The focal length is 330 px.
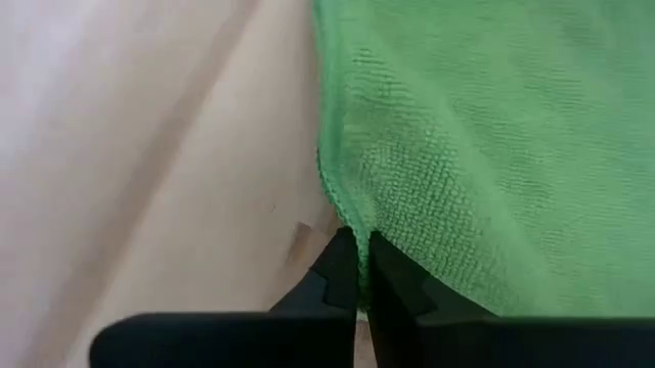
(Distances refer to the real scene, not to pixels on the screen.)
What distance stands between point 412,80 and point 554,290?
0.288 ft

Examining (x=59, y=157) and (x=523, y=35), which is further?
(x=523, y=35)

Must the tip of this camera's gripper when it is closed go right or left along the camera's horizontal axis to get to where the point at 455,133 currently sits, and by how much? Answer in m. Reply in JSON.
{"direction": "right", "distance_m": 0.033}

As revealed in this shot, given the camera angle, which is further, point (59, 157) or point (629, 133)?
point (629, 133)

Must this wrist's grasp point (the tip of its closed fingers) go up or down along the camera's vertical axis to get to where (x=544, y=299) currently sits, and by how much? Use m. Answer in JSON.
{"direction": "down", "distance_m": 0.020}

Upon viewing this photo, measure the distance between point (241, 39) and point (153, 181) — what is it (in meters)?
0.05

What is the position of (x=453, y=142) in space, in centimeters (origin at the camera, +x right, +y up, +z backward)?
(4.2, 1.4, -11.0)

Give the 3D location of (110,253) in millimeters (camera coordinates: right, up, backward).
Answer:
(-66, -20, -99)

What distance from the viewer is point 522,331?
1.36 inches

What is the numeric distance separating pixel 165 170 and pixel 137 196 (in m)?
0.01

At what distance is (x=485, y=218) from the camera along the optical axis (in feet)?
0.36

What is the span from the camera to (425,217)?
108 mm

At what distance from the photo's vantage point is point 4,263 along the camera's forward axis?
9.5 centimetres

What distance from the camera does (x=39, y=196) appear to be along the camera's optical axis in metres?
0.10

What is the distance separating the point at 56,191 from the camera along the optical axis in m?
0.10

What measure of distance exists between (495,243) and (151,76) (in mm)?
124

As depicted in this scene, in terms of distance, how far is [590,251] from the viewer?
4.62 inches

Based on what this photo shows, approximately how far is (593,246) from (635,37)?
0.08 m

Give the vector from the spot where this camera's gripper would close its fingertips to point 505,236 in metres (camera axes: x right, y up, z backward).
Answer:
(0.049, 0.001, -0.001)

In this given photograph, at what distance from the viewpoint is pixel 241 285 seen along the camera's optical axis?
0.10m

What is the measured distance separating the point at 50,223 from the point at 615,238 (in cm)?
18.8

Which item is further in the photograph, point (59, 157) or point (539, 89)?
point (539, 89)

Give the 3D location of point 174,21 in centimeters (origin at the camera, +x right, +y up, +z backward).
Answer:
(-4.9, 5.3, -10.6)

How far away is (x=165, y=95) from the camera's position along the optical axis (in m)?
0.10

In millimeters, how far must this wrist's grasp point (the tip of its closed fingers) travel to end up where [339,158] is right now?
28
